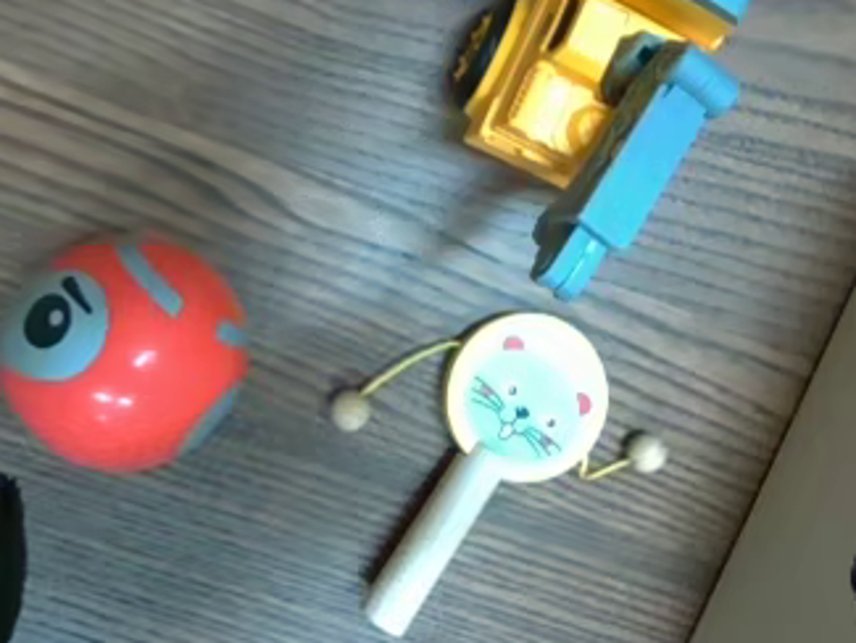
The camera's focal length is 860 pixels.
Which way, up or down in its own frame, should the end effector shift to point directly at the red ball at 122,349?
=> down
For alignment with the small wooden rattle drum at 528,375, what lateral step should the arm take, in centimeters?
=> right by 2.4cm
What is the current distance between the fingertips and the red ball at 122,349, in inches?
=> about 5.0in
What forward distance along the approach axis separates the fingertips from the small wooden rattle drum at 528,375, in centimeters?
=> about 14.4cm
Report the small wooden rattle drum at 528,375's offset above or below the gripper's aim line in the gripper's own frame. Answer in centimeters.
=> down by 8.7cm
